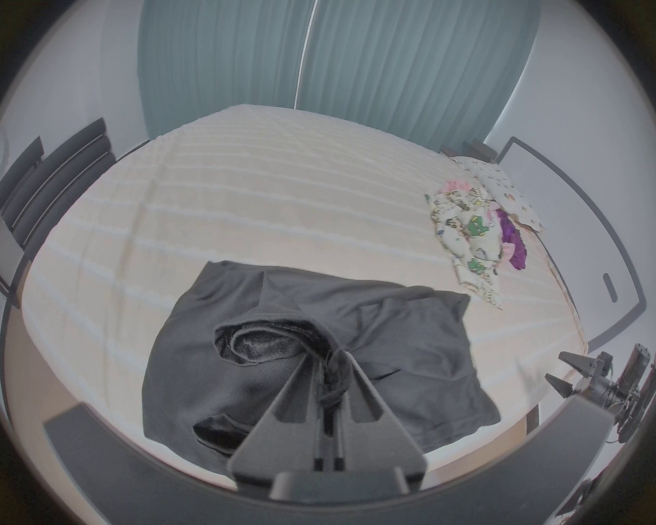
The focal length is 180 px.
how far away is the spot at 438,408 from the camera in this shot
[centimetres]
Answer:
13.2 centimetres.
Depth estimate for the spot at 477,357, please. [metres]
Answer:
0.205 metres.
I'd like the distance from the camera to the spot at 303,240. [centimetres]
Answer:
26.4 centimetres.
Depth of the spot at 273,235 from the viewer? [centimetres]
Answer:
25.7 centimetres.
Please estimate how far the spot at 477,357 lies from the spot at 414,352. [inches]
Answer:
6.0 inches.
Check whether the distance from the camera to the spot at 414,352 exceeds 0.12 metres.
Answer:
Yes.
